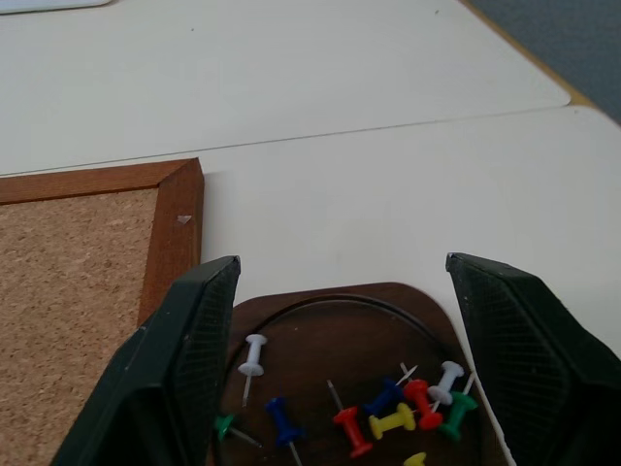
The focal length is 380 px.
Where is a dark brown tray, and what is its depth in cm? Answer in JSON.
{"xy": [337, 334], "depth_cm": 14.4}
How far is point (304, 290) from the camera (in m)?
0.162
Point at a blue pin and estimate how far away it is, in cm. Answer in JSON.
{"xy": [287, 432], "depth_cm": 12.2}
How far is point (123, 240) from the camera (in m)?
0.170
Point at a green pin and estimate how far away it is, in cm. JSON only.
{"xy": [464, 403], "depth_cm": 12.5}
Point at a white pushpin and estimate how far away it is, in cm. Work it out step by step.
Position in the image: (250, 368)
Opposite edges: (246, 404), (255, 334)
Size in pixels = sqrt((255 - 246)^2 + (404 - 334)^2) = 71 px
Actual size: about 2.4 cm
Distance = focal length * actual size / size in pixels = 380 * 2.4 / 71 = 12.8 cm
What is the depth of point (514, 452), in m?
0.071
